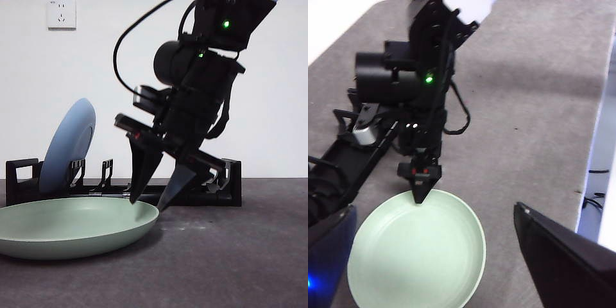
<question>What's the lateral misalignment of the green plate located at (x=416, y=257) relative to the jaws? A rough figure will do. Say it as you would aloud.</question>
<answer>twenty-eight millimetres left</answer>
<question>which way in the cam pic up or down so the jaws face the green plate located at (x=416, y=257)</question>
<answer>down</answer>
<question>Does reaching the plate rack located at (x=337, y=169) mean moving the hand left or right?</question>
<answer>left</answer>
